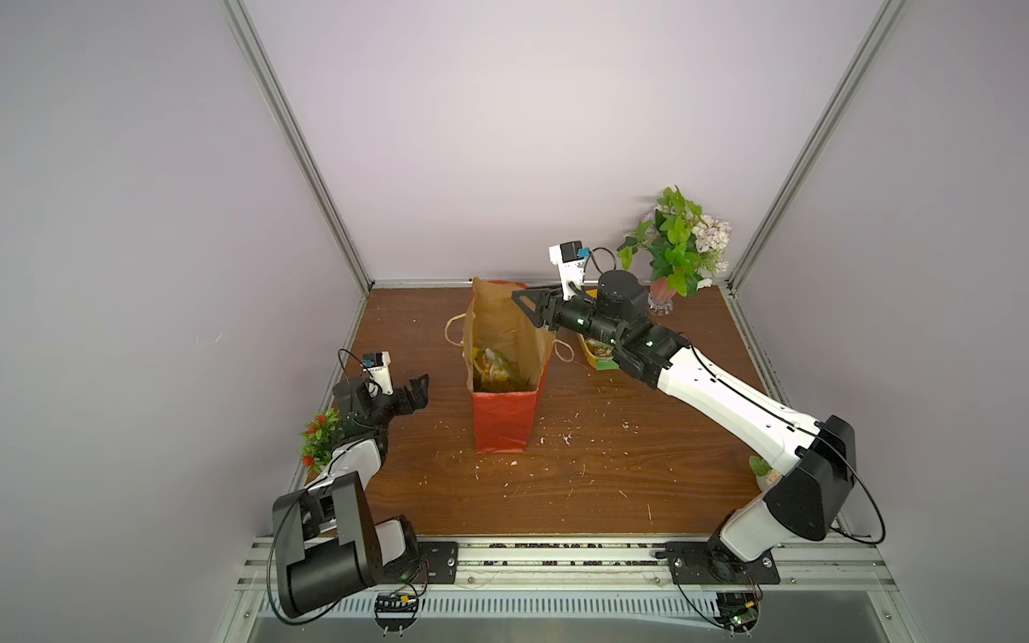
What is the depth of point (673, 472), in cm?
86.4
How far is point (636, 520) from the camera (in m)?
0.80
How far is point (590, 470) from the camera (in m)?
0.87
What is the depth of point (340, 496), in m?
0.45
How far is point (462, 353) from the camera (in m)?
0.75
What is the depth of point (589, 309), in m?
0.61
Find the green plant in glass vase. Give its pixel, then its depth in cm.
(677, 236), 88.8 cm
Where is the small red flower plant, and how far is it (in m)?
(323, 432), 0.757 m
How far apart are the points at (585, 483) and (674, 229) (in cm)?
60.2
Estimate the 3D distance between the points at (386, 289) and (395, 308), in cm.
10.8
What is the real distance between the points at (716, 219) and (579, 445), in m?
0.65
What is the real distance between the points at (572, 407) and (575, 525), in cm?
26.4
